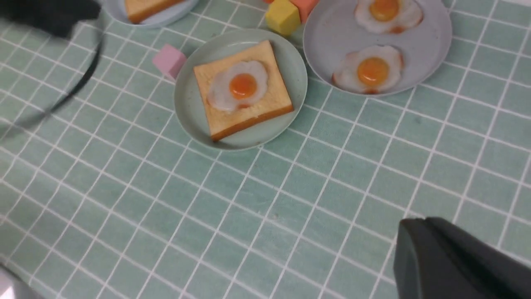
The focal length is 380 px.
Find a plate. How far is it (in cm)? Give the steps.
Location: (231, 42)
Endpoints: (176, 112), (305, 67)
Span in the image = √((305 - 176)² + (112 - 67)²) = 137 px
True span ≈ 18.8 cm
Distance from the camera = focal length · true span / span in the image = 380 · 18.8 / 137 = 52.1 cm
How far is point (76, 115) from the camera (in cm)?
57.8
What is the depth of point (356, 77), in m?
0.491
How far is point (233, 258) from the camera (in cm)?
45.0
